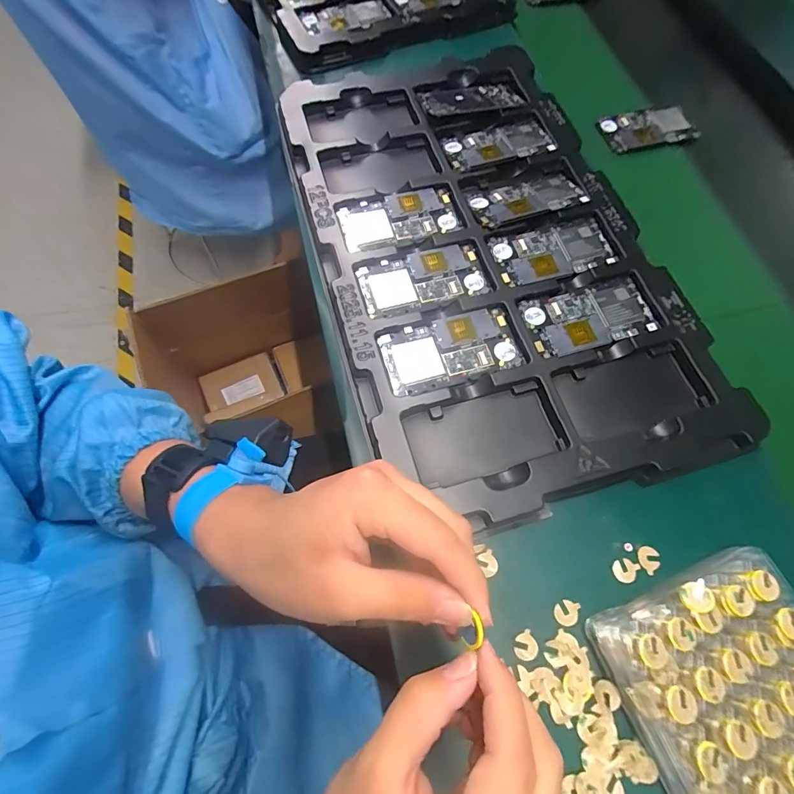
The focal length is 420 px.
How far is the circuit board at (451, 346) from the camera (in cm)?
39.7
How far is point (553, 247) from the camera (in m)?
0.439
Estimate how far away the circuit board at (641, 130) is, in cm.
55.0
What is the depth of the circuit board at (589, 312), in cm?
41.1
